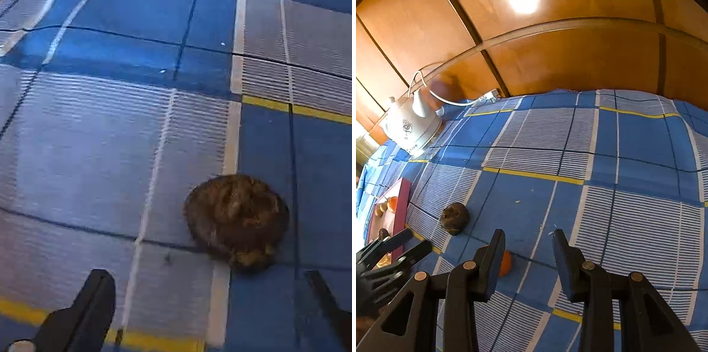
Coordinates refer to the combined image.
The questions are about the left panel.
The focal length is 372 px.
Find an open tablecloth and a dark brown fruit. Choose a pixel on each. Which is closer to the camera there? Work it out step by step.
Open tablecloth: pixel (328, 49), depth ≈ 28.5 cm
Dark brown fruit: pixel (237, 220), depth ≈ 15.9 cm
Depths: 15.9 < 28.5
Closer: dark brown fruit
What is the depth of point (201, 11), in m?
0.294
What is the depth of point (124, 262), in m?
0.166
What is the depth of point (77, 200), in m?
0.181
